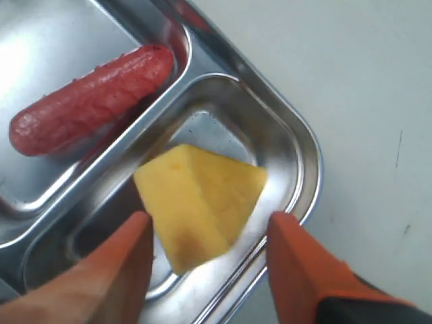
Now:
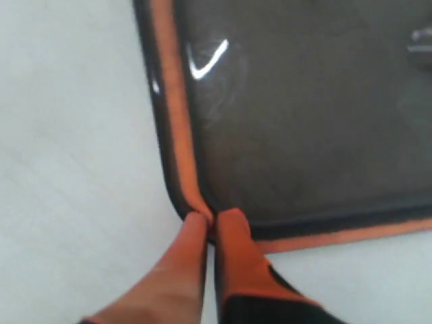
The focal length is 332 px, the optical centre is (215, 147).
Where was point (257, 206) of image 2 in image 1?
out of view
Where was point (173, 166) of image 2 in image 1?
out of view
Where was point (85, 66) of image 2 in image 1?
out of view
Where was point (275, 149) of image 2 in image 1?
out of view
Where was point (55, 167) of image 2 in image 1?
out of view
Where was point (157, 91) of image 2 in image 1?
out of view
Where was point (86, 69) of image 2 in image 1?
out of view
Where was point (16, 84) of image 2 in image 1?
out of view
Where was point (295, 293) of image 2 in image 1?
on the gripper
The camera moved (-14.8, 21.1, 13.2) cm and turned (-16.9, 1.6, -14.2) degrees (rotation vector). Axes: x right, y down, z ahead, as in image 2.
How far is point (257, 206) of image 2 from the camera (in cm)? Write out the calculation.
Same point in image 1: out of view, so can't triangulate
Depth by eye: about 13.7 cm
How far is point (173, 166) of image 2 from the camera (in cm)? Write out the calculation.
Same point in image 1: out of view, so can't triangulate
Depth by eye: about 12.5 cm
